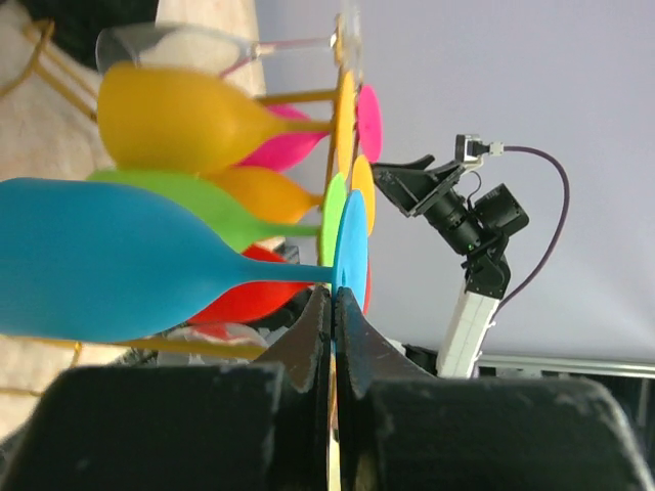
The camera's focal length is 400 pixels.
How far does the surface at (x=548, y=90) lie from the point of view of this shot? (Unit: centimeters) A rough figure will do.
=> Looks like 81 cm.
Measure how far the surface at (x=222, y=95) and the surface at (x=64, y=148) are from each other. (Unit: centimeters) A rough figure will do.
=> Just about 28 cm.
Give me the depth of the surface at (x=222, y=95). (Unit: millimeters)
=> About 275 mm.
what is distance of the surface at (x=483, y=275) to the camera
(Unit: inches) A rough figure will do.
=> The surface at (x=483, y=275) sits about 24 in away.
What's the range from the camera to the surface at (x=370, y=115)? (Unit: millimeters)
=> That's 401 mm.
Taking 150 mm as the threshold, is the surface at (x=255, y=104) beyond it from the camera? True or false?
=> true
